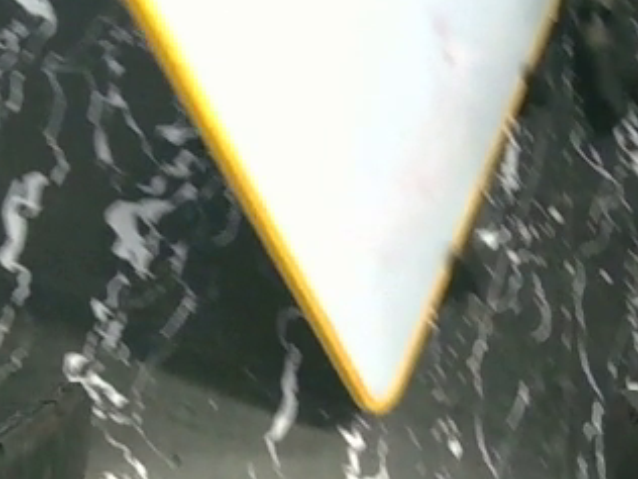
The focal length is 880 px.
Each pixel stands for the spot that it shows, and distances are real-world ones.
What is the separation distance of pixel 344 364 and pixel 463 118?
162 millimetres

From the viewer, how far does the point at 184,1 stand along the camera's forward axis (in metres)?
0.266

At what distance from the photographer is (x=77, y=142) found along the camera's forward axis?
44.4 centimetres

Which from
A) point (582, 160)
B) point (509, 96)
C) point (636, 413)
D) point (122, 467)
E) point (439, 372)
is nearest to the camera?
point (636, 413)

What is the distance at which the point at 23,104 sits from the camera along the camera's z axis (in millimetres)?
443

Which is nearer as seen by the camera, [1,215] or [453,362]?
[1,215]

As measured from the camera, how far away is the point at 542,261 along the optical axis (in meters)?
0.519

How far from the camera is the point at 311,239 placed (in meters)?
0.341

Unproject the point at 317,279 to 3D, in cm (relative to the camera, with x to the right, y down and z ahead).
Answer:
(0.0, 1.6, 34.8)

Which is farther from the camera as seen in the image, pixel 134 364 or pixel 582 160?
pixel 582 160

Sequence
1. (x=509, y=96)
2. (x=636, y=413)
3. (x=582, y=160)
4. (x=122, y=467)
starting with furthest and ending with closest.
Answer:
(x=582, y=160) → (x=509, y=96) → (x=122, y=467) → (x=636, y=413)

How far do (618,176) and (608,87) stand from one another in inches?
2.33

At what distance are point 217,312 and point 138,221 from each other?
2.35 inches

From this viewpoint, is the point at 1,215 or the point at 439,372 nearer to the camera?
the point at 1,215

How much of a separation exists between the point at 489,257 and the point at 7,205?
0.860 ft

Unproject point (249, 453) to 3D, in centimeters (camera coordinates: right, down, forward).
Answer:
(-3.2, 10.0, 40.5)

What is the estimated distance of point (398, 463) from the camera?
16.88 inches

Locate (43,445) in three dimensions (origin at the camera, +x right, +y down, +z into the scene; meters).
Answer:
(-0.041, 0.030, 0.128)

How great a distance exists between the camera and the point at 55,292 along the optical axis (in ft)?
1.334

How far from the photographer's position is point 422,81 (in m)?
0.417

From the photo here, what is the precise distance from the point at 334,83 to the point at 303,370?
0.502ft

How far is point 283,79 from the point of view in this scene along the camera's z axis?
31.6cm

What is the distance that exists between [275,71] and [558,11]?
379 millimetres
